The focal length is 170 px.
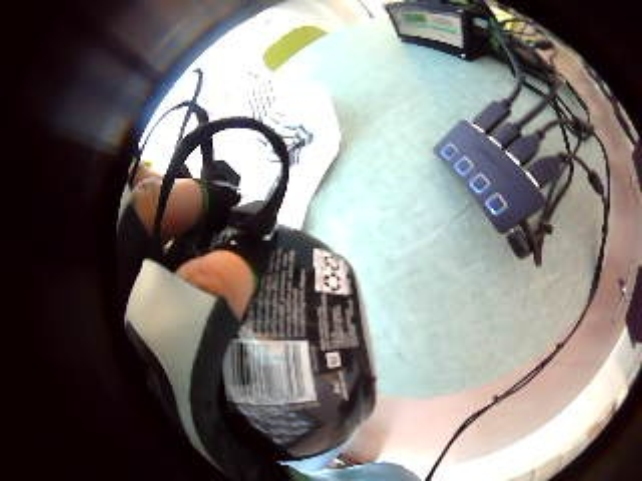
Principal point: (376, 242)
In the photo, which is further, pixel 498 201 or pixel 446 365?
pixel 446 365

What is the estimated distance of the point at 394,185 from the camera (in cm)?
14.8

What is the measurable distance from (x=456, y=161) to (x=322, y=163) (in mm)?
139

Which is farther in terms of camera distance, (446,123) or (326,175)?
(326,175)

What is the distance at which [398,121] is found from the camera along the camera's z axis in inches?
5.55

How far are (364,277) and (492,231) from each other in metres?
0.130

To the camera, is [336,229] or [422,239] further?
[336,229]

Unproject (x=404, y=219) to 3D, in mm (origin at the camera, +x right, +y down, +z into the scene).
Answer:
(25, -21, 147)

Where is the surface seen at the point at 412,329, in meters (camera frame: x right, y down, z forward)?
(0.037, 0.091, 0.153)

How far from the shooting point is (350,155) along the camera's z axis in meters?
0.163

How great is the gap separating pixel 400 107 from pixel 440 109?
44mm

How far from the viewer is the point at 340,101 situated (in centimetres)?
16.8

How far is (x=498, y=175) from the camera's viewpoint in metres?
0.083

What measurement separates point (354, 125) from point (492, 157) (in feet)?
0.502

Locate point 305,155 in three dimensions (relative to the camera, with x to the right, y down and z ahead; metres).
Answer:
(-0.090, -0.112, 0.180)

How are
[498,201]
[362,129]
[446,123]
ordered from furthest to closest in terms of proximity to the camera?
1. [362,129]
2. [446,123]
3. [498,201]

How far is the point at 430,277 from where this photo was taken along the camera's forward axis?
0.143 m

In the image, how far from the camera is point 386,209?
0.153 meters

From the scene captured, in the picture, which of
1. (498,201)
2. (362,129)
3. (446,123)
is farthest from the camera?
(362,129)

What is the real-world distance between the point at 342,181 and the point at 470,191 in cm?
12.7

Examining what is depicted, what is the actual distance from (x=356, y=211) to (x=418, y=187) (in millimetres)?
66

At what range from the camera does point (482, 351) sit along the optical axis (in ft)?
0.409

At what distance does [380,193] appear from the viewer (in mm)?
154
